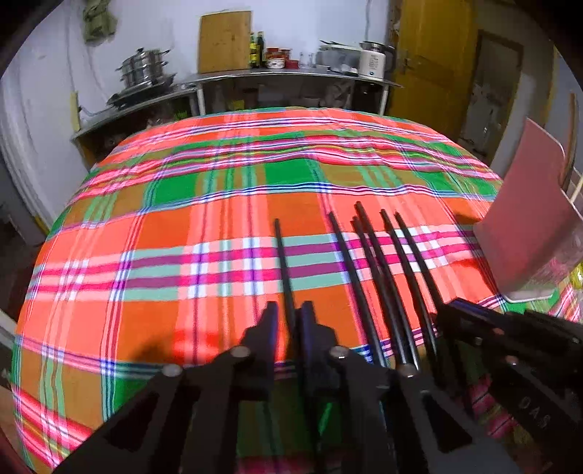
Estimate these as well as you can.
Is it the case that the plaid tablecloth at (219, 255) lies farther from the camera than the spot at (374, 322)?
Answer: yes
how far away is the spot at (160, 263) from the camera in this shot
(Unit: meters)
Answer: Estimated at 0.139m.
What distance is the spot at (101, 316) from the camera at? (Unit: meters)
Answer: Close to 0.110m.
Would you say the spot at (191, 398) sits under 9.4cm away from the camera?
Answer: yes
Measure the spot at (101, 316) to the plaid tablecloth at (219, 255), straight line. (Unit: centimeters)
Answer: That's roughly 9.9cm.
